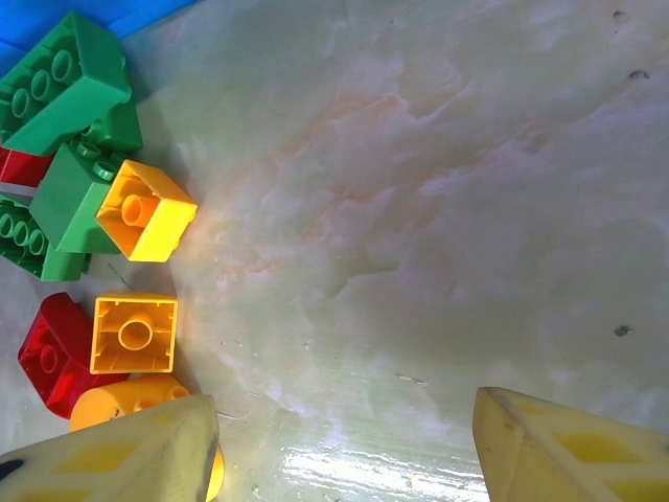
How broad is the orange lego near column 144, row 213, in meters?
0.037 m

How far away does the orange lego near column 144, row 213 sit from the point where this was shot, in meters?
0.171 m

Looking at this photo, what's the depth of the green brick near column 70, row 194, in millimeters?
176 mm

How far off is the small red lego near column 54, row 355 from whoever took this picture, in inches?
7.6 in

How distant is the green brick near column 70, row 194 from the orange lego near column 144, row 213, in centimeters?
3.7 cm

